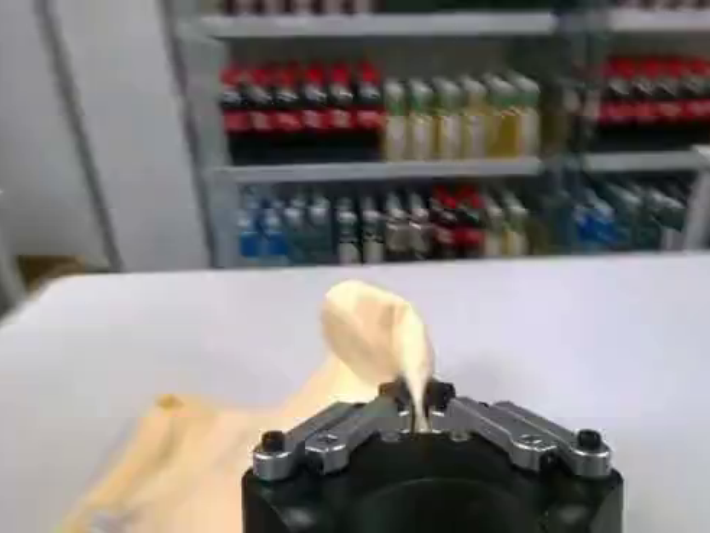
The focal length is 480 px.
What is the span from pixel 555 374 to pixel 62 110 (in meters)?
2.04

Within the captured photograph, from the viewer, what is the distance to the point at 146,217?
2.05 meters

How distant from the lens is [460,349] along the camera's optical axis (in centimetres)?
44.9

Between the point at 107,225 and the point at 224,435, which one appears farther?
the point at 107,225

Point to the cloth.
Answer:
[379, 336]

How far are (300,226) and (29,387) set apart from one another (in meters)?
0.98

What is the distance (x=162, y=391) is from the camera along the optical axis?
417mm

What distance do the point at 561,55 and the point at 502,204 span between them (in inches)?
17.54

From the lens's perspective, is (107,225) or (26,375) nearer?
(26,375)

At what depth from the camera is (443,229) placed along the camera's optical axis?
139.7cm

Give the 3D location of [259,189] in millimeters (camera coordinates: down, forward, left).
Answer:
(-247, 1555, 302)

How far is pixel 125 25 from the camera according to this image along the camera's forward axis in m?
1.75

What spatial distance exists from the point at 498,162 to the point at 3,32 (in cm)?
176.7

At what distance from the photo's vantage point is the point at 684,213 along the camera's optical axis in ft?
4.41

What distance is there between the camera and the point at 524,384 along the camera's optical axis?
0.40 meters

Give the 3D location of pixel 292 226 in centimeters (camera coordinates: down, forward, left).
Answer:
(-11.2, 137.1, 17.3)

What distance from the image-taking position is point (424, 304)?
1.720ft

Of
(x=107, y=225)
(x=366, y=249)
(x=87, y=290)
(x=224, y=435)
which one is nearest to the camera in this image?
(x=224, y=435)
